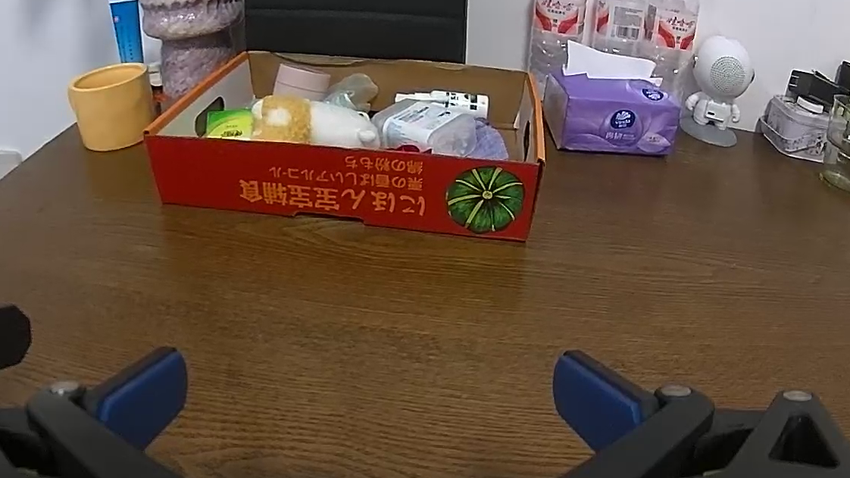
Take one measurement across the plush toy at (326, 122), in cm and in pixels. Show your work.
Actual size: about 10.9 cm
Edges: (253, 116), (373, 127)
Size in the image = sqrt((373 - 253)^2 + (127 - 116)^2) = 121 px
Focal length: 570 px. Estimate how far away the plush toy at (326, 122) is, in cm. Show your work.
Distance from the camera = focal length * actual size / size in the image = 570 * 10.9 / 121 = 51.3 cm
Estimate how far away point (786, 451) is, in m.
0.07
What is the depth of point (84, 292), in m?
0.39
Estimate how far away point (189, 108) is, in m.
0.52
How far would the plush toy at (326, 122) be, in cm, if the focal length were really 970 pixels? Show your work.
Distance from the camera = focal length * actual size / size in the image = 970 * 10.9 / 121 = 87.4 cm
